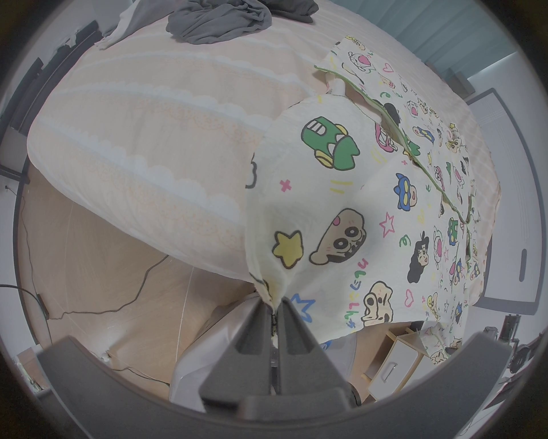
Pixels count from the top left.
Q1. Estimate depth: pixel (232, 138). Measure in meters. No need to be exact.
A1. Roughly 0.11m

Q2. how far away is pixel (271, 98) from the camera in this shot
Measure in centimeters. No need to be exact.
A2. Roughly 12cm

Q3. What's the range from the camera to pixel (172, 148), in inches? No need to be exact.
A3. Roughly 4in

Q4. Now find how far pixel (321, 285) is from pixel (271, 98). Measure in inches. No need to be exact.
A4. Roughly 7in

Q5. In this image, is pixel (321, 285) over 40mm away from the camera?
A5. Yes

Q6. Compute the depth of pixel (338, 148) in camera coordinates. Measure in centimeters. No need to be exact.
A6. Roughly 10cm

